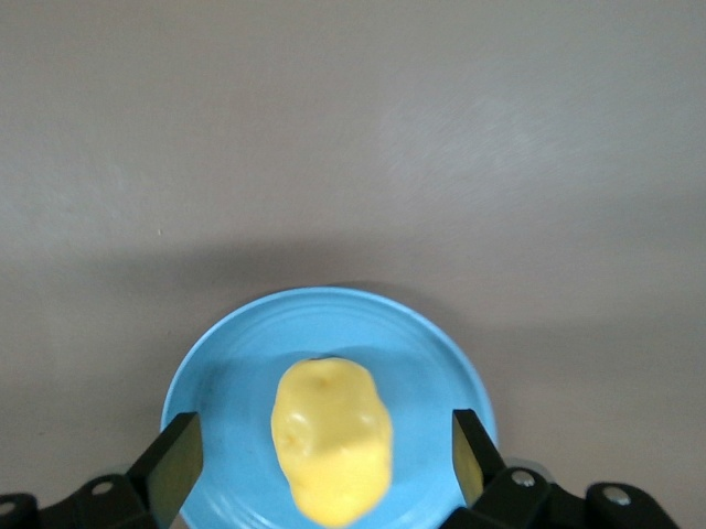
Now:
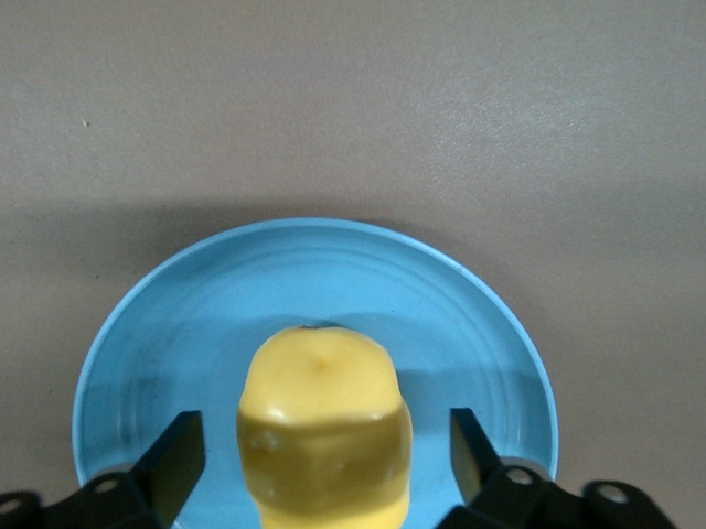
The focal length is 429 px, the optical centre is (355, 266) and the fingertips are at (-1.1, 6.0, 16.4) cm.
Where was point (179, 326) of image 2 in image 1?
[228, 362]
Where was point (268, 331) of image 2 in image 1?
[289, 362]
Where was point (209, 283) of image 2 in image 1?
[247, 333]
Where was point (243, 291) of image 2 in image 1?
[270, 337]
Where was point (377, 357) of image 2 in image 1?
[363, 378]
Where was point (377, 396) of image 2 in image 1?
[364, 404]
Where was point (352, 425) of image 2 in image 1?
[347, 422]
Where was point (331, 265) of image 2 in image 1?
[329, 315]
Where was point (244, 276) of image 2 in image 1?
[270, 326]
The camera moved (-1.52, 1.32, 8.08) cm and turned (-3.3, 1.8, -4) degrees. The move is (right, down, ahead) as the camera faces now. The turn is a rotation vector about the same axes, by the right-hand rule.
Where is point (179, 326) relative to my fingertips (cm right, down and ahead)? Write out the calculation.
In image 1: (228, 362)
Lens distortion: small
Without the rotation = (228, 362) rotated by (3.3, -1.8, 4) degrees = (209, 328)
Parallax in x = 209 − 179 = 30 px
Pixels from centre = 209 − 355 = -146 px
Depth = (focal length × move right − pixels from centre × move ahead) / parallax = (429 × (-1.52) − (-146) × 8.08) / 30 = (-652.08 − (-1179.68)) / 30 = 527.6 / 30 = 17.6 cm
Right of the camera = (x − centre x) × depth / focal length = (179 − 355) × 17.6 / 429 = -7.2 cm
Down from the camera = (y − centre y) × depth / focal length = (326 − 266) × 17.6 / 429 = 2.5 cm
Offset = (right, down, depth) − fingertips = (-7.2, 2.5, 17.6) − (-1.1, 6.0, 16.4) = (-6.1, -3.5, 1.2) cm
Between the fingers? no
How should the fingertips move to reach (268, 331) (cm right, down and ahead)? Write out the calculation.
In image 1: (289, 362)
Lens distortion: small
Without the rotation = (289, 362) rotated by (3.3, -1.8, 4) degrees = (270, 332)
Parallax in x = 270 − 268 = 2 px, too small to triangulate
Depth ≈ 17.7 cm
Right of the camera = (x − centre x) × depth / focal length = (268 − 355) × 17.7 / 429 = -3.6 cm
Down from the camera = (y − centre y) × depth / focal length = (331 − 266) × 17.7 / 429 = 2.7 cm
Offset = (right, down, depth) − fingertips = (-3.6, 2.7, 17.7) − (-1.1, 6.0, 16.4) = (-2.5, -3.3, 1.3) cm
Between the fingers? no
